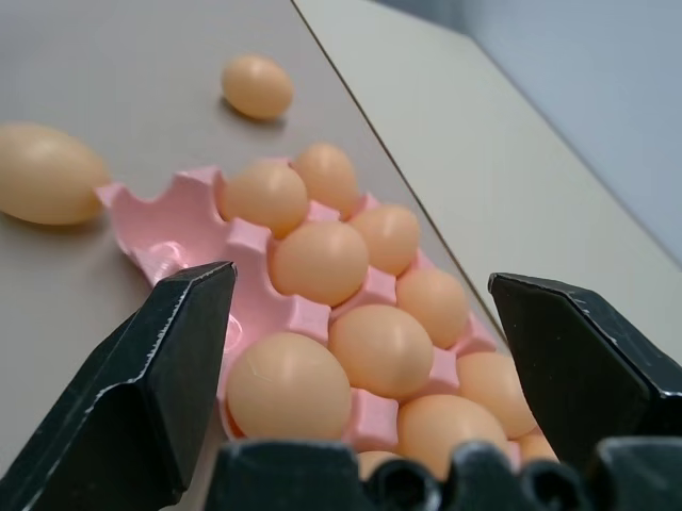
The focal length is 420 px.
The depth of point (334,334) is 172 mm.
The depth of point (271,108) is 282 mm.
The depth of point (340,330) is 171 mm.
The depth of point (148,308) is 67 mm.
The depth of point (640,211) is 516 mm.
